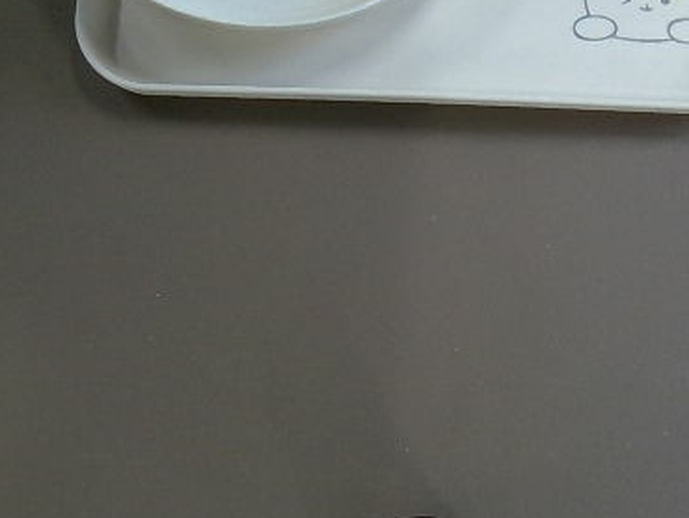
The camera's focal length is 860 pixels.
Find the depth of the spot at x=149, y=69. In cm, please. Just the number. 38.9
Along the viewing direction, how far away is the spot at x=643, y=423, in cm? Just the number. 34.3
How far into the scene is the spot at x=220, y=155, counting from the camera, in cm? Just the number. 38.1
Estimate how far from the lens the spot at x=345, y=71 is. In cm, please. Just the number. 38.3
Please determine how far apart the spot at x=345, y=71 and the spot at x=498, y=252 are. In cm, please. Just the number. 10.4
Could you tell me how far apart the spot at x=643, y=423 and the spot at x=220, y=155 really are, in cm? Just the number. 21.2
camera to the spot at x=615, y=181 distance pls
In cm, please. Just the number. 36.6
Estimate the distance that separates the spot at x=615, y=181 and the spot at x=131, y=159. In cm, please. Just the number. 21.0
